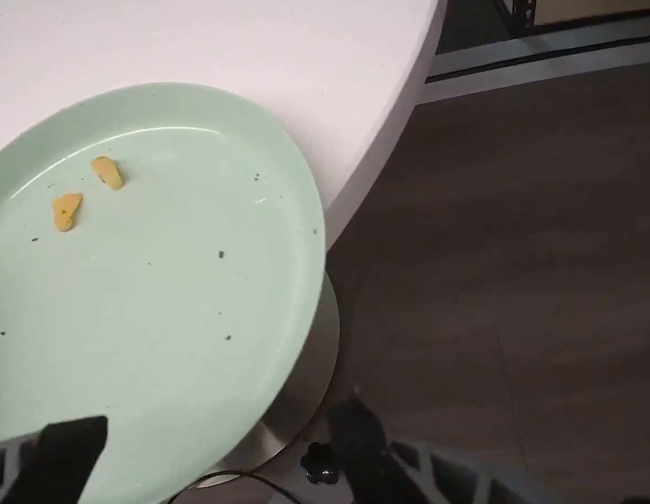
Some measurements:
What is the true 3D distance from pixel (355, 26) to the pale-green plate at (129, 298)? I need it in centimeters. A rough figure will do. 16
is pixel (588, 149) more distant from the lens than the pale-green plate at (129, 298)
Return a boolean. true
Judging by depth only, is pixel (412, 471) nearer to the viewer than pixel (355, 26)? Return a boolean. true
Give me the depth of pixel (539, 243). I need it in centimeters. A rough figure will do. 98
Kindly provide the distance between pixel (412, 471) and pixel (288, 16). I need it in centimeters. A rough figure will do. 23
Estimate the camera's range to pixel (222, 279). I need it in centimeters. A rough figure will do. 19
